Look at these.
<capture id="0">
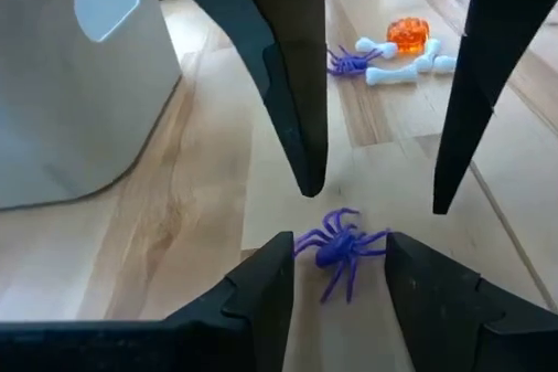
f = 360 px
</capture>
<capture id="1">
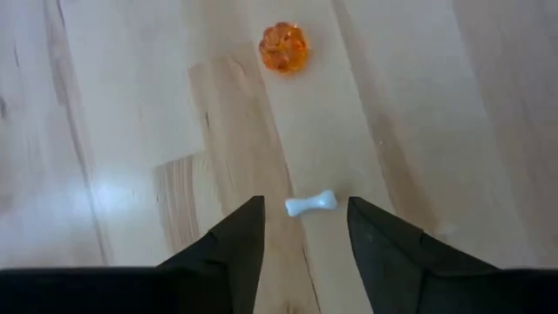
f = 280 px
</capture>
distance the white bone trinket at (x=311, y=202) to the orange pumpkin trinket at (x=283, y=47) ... 0.076 meters
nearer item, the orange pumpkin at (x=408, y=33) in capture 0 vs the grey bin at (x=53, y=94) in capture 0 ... The grey bin
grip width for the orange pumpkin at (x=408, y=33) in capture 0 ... 0.022 meters
